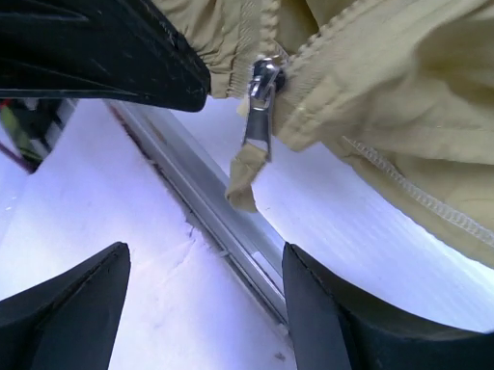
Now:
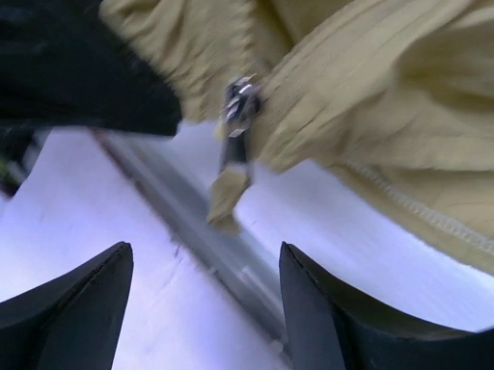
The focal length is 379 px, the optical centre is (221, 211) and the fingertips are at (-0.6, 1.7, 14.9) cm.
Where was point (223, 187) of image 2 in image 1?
[243, 161]
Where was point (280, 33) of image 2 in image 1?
[304, 16]
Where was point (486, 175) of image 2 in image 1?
out of view
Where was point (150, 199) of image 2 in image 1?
[168, 180]
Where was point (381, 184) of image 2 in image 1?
[396, 176]
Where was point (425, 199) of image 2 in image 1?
[438, 193]
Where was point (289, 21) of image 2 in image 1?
[313, 6]
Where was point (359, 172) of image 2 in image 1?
[375, 164]
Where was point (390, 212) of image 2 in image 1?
[401, 204]
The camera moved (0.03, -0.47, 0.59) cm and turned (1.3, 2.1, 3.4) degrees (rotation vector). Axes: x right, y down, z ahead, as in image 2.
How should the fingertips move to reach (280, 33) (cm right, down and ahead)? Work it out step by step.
Same point in image 1: (304, 16)
Lens distortion: small
Corrected for the turn = (304, 16) rotated by (-1.3, -2.1, -3.4) degrees = (277, 24)
Shift in y = 24 - 33 = -9 px, too small to triangulate
Depth by eye ≈ 19.9 cm
Right of the camera = (x - centre x) × depth / focal length = (280 - 221) × 19.9 / 379 = 3.1 cm
Down from the camera = (y - centre y) × depth / focal length = (33 - 211) × 19.9 / 379 = -9.3 cm
Offset = (right, down, depth) - fingertips = (3.1, -9.3, 19.9) - (-0.6, 1.7, 14.9) = (3.7, -11.0, 5.0) cm
Would closing now pinch that exact spot? no
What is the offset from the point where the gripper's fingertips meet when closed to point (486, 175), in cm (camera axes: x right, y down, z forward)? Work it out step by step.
Same point in image 1: out of view, so can't triangulate
Depth by eye ≈ 15.8 cm
Right of the camera ≈ 11.2 cm
Down from the camera ≈ -1.5 cm
Offset = (right, down, depth) - fingertips = (11.2, -1.5, 15.8) - (-0.6, 1.7, 14.9) = (11.8, -3.2, 0.9) cm
Would closing now pinch that exact spot? no
